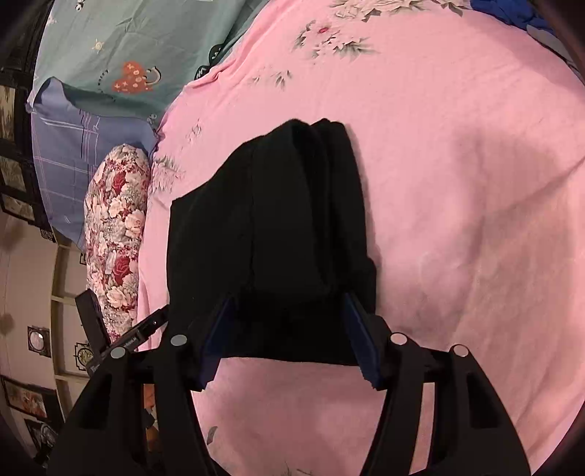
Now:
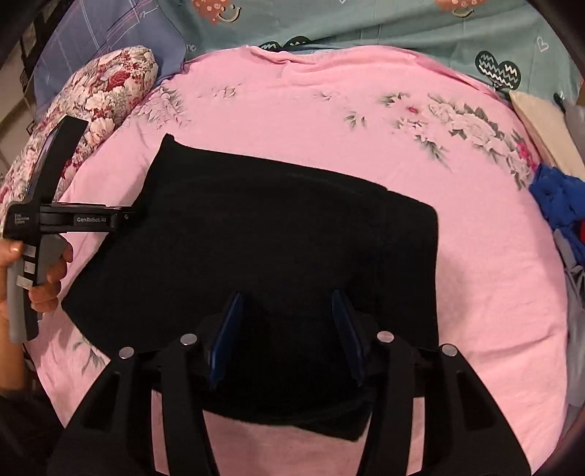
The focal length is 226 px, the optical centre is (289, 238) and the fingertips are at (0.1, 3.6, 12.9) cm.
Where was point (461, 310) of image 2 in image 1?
[446, 175]
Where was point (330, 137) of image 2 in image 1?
[271, 108]
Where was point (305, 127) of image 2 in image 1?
[253, 115]
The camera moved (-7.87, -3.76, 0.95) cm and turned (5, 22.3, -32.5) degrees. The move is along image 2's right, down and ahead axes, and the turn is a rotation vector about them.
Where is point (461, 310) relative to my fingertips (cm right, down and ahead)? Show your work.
In image 1: (446, 175)
Lens distortion: too large to triangulate
Depth by eye ~ 12.6 cm
Right of the camera ~ 12.9 cm
Down from the camera ~ 5.4 cm
From the fingertips = (right, down, depth) - fingertips = (12.9, 5.4, 12.6) - (0.1, 3.6, 12.9) = (12.8, 1.8, -0.3) cm
Would the fingertips close on that exact spot? no
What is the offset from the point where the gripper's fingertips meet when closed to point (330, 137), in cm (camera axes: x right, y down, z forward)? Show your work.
In image 1: (271, 108)
Lens distortion: significant, but it mostly cancels in the depth
Corrected for the turn = (271, 108) rotated by (-5, -22.3, 32.5) degrees = (255, 114)
Parallax in x = 255 - 330 = -75 px
Pixels from centre = 255 - 289 = -34 px
Depth = (focal length * move right - pixels from centre * move ahead) / parallax = (226 * (-7.87) - (-34) * 0.95) / (-75) = (-1778.62 - (-32.3)) / (-75) = -1746.32 / (-75) = 23.3 cm
Right of the camera ~ 4.6 cm
Down from the camera ~ -11.4 cm
From the fingertips = (right, down, depth) - fingertips = (4.6, -11.4, 23.3) - (0.1, 3.6, 12.9) = (4.5, -15.0, 10.4) cm
Would the fingertips close on that exact spot? no
